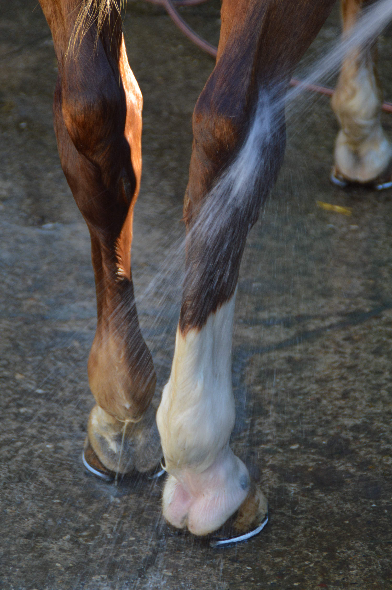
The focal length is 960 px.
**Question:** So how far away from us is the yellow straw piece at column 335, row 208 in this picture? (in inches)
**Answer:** 62.3in

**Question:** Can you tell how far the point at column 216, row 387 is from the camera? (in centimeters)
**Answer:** 91.3cm

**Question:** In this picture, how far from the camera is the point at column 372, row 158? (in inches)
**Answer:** 62.7in

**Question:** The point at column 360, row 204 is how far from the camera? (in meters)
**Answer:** 1.585m

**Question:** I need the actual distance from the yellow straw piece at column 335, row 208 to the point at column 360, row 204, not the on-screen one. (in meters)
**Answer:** 0.042m

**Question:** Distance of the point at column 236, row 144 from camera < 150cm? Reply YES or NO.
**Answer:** YES

